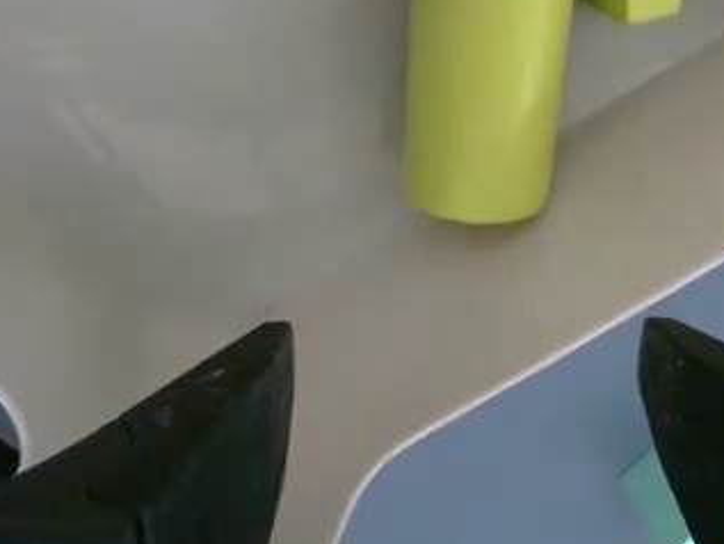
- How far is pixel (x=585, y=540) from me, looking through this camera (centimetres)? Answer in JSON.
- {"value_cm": 25}
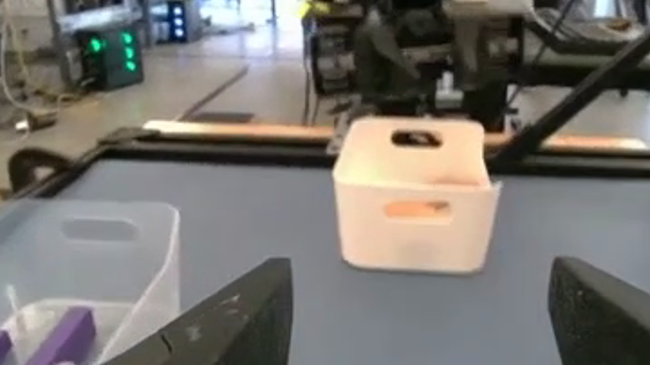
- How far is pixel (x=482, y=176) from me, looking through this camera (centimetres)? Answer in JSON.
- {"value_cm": 54}
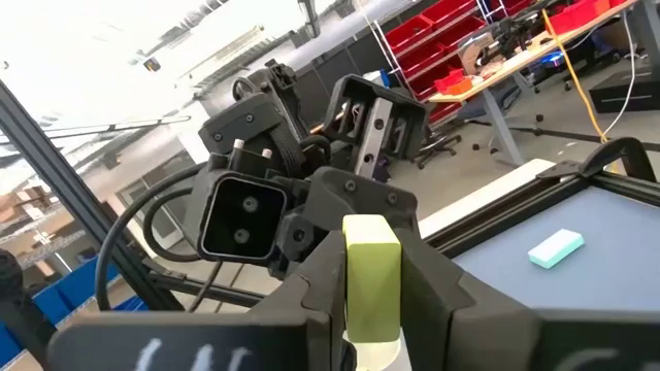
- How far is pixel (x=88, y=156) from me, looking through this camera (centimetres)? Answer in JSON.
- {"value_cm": 410}
